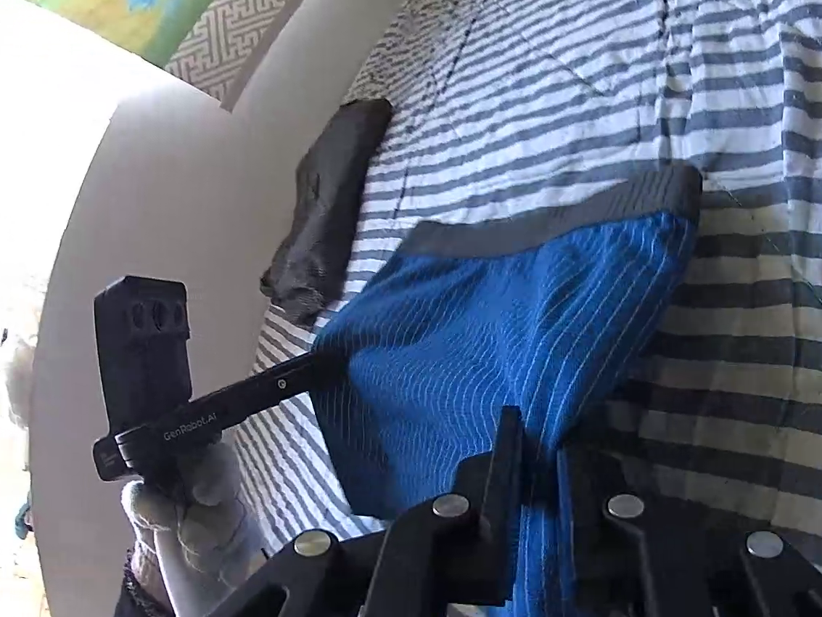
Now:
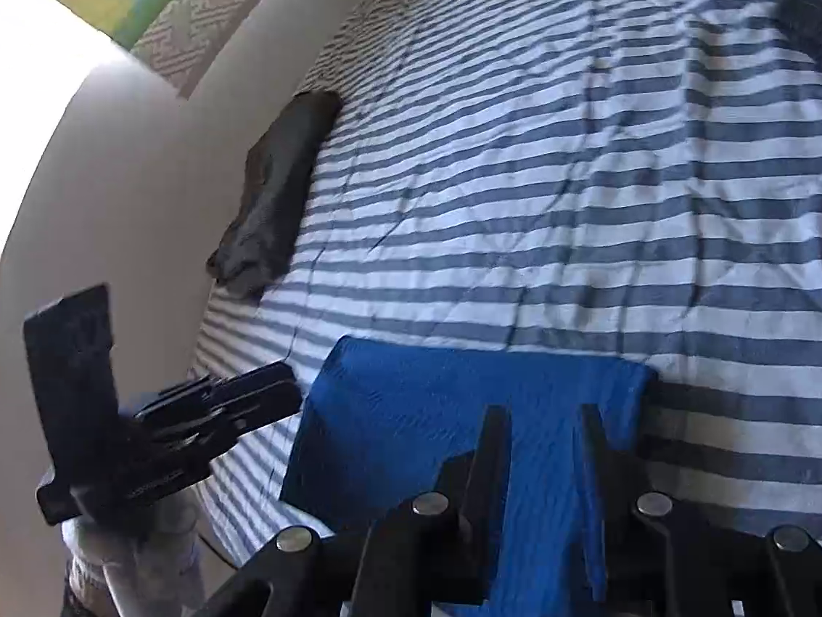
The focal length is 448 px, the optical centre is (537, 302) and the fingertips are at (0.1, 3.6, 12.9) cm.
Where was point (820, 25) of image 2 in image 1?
out of view
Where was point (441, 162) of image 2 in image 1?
[497, 195]
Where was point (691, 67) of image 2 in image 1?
[790, 100]
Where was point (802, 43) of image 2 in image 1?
out of view
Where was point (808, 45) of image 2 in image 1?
out of view
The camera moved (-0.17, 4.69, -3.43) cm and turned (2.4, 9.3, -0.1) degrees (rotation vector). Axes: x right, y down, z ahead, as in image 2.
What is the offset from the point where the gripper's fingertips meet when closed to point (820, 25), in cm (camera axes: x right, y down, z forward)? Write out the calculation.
Match in image 1: out of view, so can't triangulate
Depth ≈ 15.7 cm
Right of the camera ≈ 14.0 cm
Down from the camera ≈ -13.8 cm
From the fingertips = (right, down, depth) − fingertips = (14.0, -13.8, 15.7) − (0.1, 3.6, 12.9) = (13.9, -17.4, 2.8) cm
Between the fingers? no
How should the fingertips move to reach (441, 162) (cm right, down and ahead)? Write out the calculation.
Match in image 1: (497, 195)
Lens distortion: too large to triangulate
Depth ≈ 32.1 cm
Right of the camera ≈ -7.3 cm
Down from the camera ≈ -10.6 cm
From the fingertips = (right, down, depth) − fingertips = (-7.3, -10.6, 32.1) − (0.1, 3.6, 12.9) = (-7.4, -14.2, 19.2) cm
Between the fingers? no
